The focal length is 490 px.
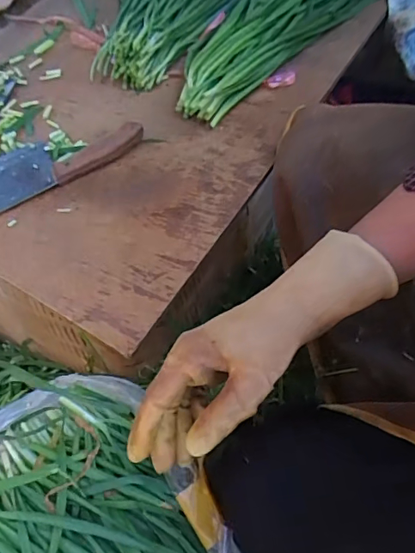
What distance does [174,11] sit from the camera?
693 millimetres

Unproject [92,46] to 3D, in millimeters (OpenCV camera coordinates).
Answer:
(-177, -349, 753)

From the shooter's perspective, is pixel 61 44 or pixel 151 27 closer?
pixel 151 27

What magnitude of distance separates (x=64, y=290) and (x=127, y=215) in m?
0.12

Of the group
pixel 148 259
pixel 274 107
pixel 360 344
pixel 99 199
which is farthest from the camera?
pixel 274 107

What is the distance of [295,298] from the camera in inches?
12.72

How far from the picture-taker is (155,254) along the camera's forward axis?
1.699 feet

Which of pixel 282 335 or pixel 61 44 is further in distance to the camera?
pixel 61 44

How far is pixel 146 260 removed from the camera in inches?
20.29

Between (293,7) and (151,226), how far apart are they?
39.0 cm

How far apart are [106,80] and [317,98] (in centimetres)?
28.9

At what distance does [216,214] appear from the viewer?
1.773 ft

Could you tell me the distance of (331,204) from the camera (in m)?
0.47

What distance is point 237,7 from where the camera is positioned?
71.1 centimetres

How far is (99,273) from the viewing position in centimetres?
50.8

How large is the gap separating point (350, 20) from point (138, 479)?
2.189 ft

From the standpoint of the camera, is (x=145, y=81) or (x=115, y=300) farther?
(x=145, y=81)

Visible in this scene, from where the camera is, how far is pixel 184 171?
22.94 inches

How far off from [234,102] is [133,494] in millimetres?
477

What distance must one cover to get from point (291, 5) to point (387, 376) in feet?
1.76

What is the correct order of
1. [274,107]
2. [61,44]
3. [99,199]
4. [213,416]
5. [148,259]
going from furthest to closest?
[61,44]
[274,107]
[99,199]
[148,259]
[213,416]

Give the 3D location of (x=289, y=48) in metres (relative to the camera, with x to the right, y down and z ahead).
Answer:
(0.106, -0.300, 0.665)

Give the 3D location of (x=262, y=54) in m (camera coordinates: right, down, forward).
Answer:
(0.069, -0.285, 0.647)
